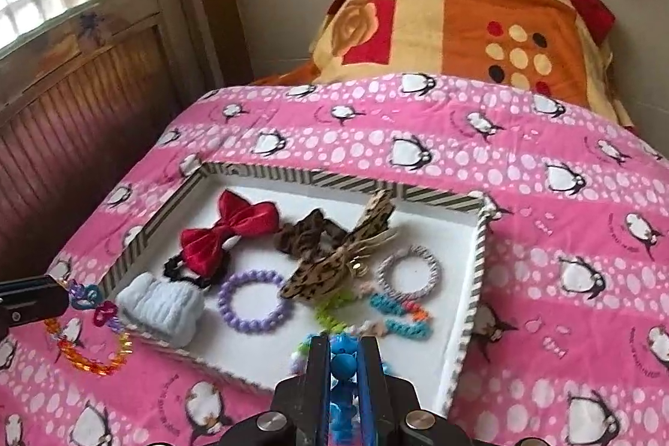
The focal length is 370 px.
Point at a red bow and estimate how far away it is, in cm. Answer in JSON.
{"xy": [246, 220], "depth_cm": 36.3}
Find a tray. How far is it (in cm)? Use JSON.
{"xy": [446, 222], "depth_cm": 35.7}
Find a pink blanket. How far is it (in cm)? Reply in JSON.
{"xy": [586, 352], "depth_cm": 24.7}
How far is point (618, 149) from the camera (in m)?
0.385
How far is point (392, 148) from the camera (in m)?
0.440
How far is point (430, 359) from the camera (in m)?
0.266
